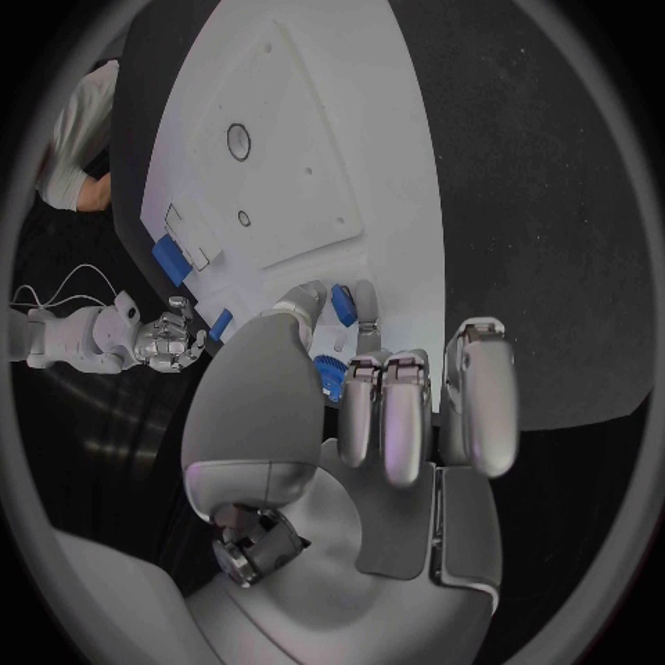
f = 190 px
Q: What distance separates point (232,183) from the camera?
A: The camera is 11.1 cm from point (232,183).
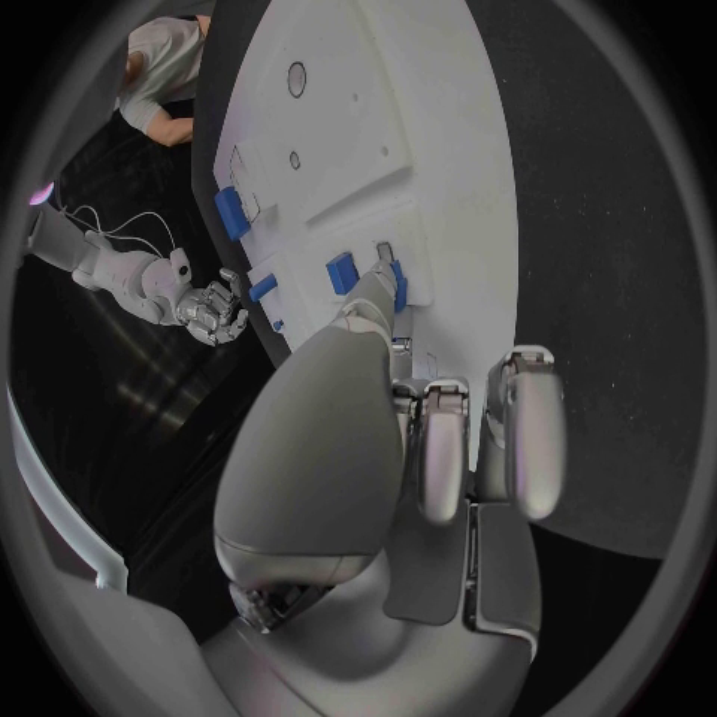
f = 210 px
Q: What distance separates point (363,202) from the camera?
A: The camera is 11.9 cm from point (363,202).
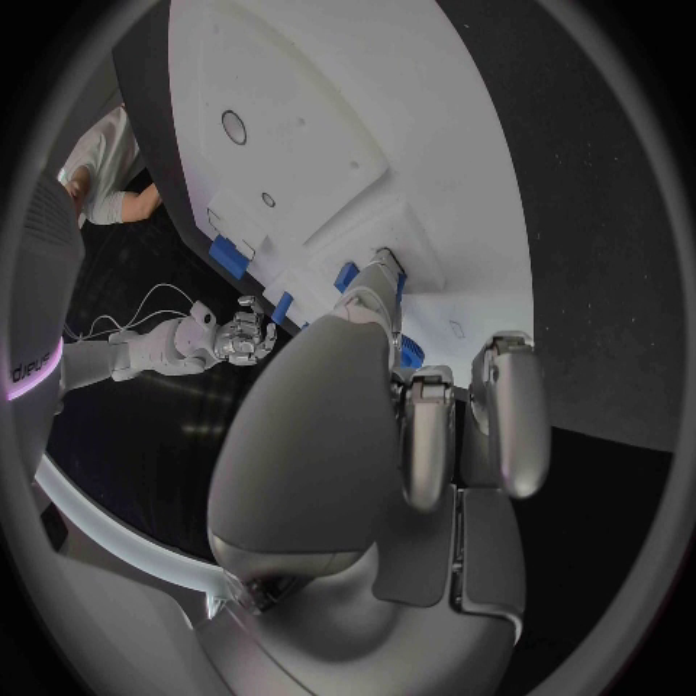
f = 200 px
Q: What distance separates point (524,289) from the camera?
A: The camera is 8.5 cm from point (524,289).
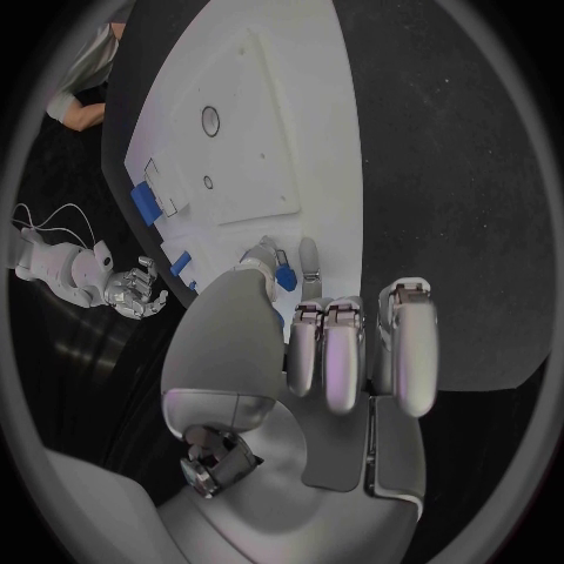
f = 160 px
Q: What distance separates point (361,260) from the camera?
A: The camera is 13.5 cm from point (361,260).
